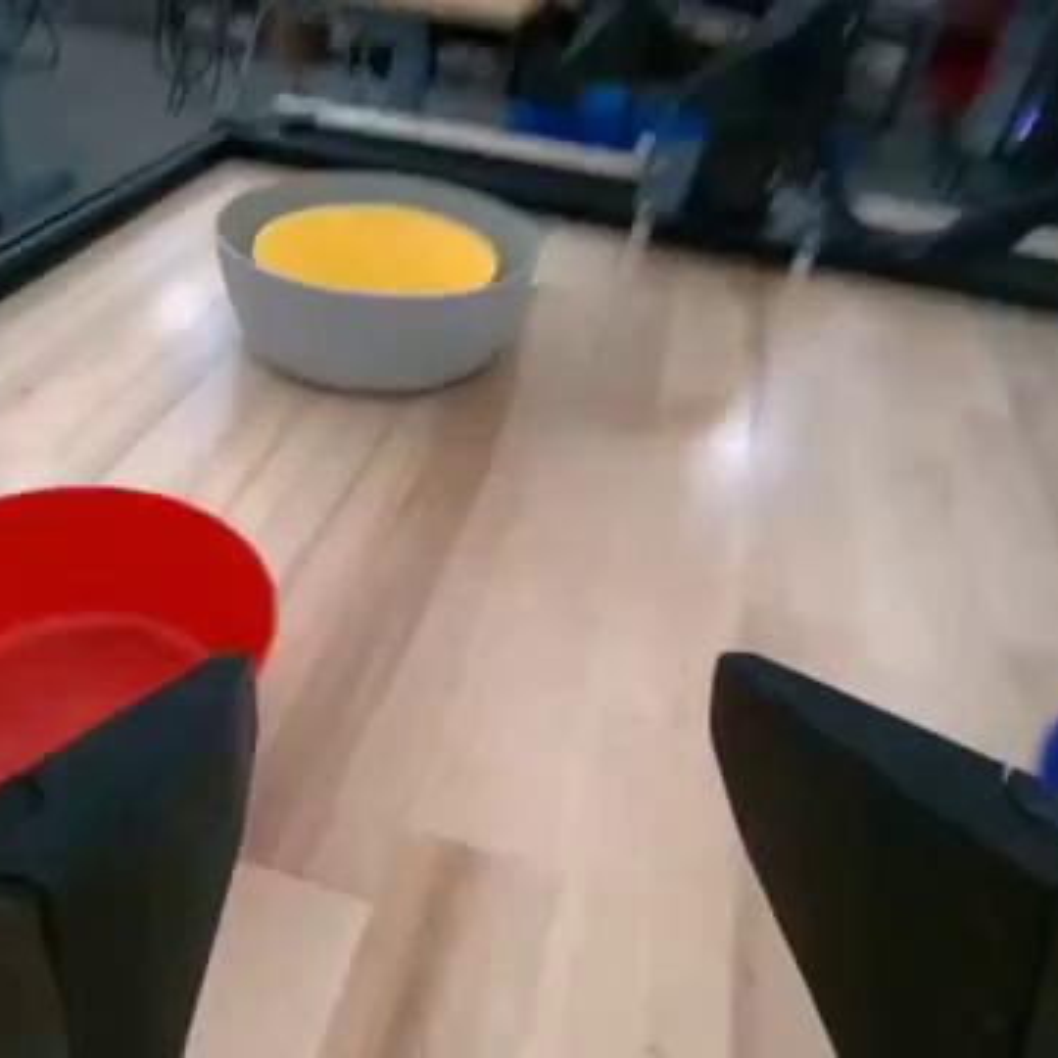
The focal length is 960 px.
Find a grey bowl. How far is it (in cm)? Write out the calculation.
Position in the image: (354, 339)
Edges: (227, 283), (530, 283)
Span in pixels = 530 − 227 = 303 px
True span ≈ 13.7 cm
Depth = focal length × true span ÷ span in pixels = 960 × 13.7 ÷ 303 = 43.4 cm
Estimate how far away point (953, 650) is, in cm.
34.6
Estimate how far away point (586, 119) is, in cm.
222.4
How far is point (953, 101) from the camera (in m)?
3.786
